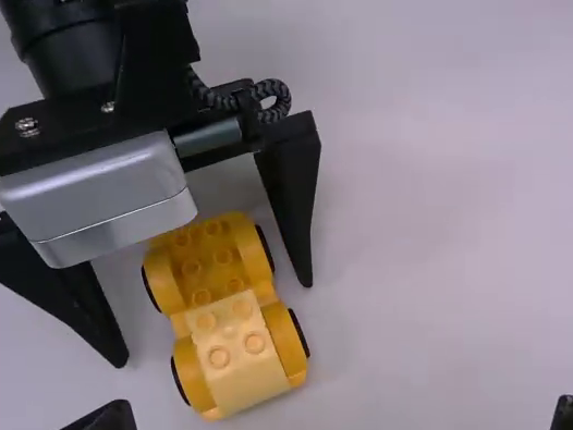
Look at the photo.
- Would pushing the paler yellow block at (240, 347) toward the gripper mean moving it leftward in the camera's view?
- no
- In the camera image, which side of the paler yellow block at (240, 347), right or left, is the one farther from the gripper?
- left
